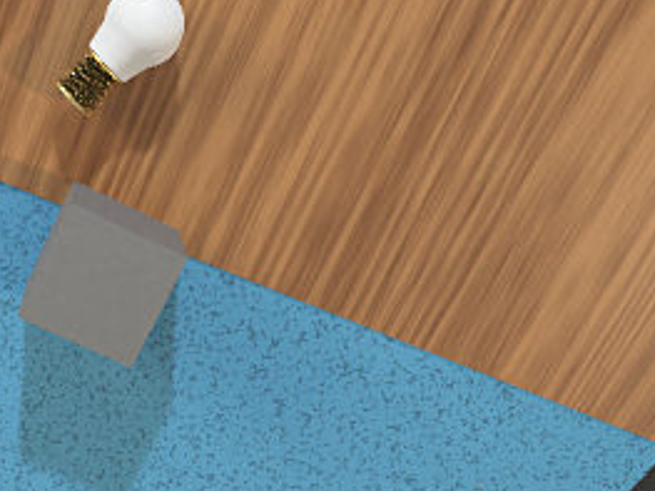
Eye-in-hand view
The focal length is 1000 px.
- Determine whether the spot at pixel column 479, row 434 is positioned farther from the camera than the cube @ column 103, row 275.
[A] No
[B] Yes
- [B]
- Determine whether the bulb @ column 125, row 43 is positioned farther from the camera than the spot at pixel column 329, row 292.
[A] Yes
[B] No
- [B]
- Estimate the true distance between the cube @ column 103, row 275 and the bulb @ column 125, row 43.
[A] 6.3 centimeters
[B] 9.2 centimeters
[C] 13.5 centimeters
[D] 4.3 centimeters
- [A]
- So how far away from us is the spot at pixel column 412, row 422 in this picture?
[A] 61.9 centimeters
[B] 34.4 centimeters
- [B]
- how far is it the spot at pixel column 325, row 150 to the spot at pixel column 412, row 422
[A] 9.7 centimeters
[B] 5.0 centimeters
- [A]
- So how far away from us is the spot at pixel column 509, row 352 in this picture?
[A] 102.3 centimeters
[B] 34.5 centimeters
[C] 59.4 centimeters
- [B]
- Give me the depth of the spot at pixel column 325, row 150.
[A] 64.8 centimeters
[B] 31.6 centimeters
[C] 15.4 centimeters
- [B]
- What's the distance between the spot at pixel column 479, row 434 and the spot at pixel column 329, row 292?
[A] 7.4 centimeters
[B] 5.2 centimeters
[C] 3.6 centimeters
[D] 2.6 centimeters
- [A]
